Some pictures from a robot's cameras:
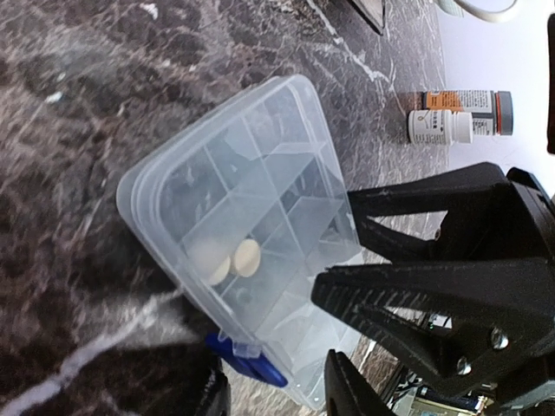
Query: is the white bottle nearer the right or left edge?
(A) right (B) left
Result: A
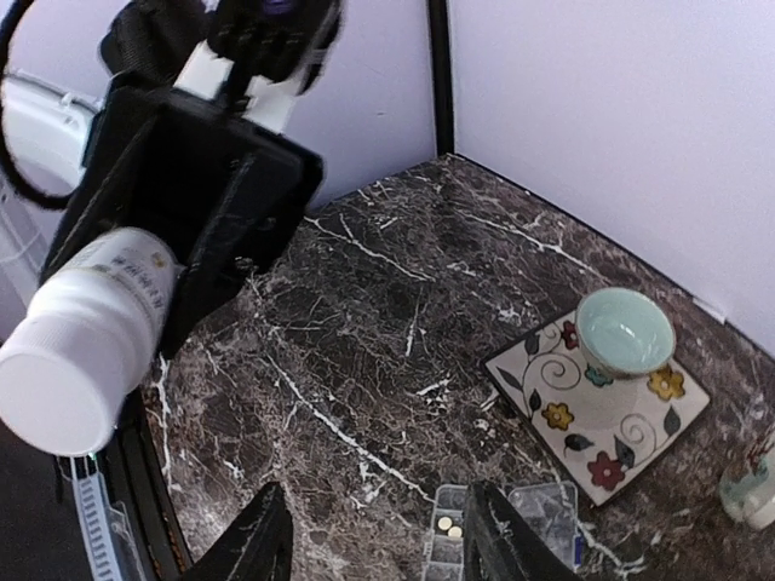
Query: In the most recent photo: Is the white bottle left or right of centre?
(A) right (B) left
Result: B
